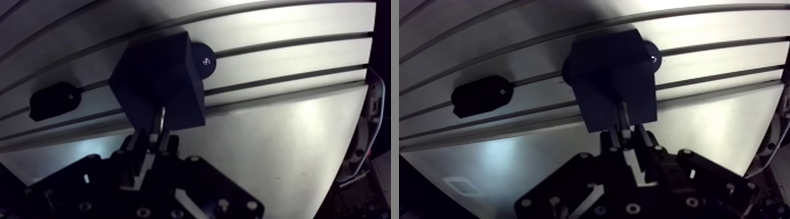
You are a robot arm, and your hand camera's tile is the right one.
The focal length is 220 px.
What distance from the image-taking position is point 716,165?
114 mm

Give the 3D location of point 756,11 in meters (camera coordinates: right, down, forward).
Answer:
(0.211, -0.125, 0.196)

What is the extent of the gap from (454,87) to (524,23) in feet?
0.496

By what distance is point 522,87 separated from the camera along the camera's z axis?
0.286 metres

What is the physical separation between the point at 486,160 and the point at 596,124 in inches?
10.49

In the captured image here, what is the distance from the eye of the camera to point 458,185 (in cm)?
47.1

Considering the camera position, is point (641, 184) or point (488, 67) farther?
point (641, 184)

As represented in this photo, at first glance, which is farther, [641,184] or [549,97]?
[641,184]

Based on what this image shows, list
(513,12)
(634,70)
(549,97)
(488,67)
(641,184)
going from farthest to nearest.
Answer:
(641,184) → (549,97) → (488,67) → (513,12) → (634,70)

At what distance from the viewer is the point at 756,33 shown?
21.5cm

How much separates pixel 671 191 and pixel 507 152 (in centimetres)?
33.2

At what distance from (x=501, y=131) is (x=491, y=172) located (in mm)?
134

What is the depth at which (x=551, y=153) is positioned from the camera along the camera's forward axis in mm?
370

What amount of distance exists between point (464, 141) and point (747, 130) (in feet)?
1.659

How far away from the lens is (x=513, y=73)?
270mm

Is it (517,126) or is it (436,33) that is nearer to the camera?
(436,33)

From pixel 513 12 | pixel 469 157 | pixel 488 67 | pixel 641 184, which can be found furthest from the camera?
pixel 641 184

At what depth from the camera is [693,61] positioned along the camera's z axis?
25.2 cm

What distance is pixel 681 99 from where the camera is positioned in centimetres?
29.3

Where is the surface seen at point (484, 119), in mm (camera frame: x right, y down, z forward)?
(-163, 13, 332)

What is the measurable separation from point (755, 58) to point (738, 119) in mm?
111

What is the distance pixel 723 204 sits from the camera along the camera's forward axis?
0.301ft

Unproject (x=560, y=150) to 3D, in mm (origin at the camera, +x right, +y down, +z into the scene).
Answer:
(-42, 64, 365)
